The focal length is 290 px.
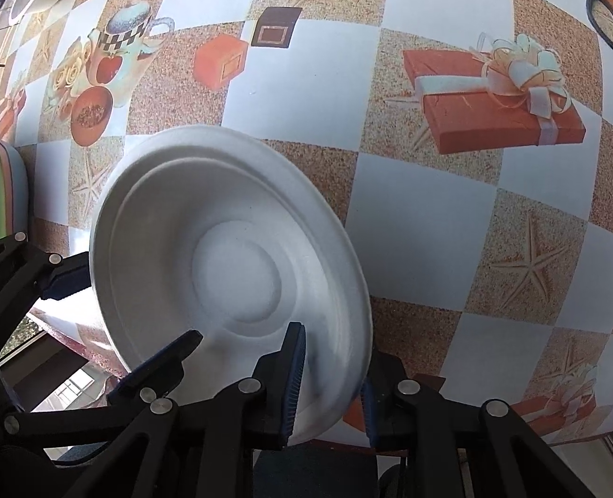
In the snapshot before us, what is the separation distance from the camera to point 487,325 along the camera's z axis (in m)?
0.12

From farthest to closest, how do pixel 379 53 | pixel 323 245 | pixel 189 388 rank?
pixel 189 388, pixel 379 53, pixel 323 245

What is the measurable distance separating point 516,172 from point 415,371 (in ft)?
0.37

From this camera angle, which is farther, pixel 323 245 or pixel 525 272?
pixel 525 272

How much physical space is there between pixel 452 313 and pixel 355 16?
14.8cm

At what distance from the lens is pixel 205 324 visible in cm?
14.5

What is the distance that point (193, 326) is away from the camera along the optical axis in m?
0.14

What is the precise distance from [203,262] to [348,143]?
0.293 ft

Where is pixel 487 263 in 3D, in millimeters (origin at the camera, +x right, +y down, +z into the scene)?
(83, 6, 116)

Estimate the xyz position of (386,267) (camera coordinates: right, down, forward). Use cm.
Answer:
(3.5, 0.8, 12.6)

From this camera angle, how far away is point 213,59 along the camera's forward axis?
0.378 feet

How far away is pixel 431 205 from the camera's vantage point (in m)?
0.12

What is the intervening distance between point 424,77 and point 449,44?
2.3 cm

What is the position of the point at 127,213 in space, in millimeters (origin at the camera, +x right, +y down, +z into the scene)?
(-80, -16, 112)

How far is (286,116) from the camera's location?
0.12 m

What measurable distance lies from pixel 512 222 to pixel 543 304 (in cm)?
5.2

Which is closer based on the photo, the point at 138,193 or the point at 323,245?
the point at 323,245

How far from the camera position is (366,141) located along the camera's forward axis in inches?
4.49

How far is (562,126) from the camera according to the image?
3.57 inches

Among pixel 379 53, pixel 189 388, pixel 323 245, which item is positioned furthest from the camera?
pixel 189 388

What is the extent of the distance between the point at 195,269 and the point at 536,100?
0.19 m

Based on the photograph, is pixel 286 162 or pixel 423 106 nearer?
pixel 286 162

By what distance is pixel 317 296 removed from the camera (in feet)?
0.40
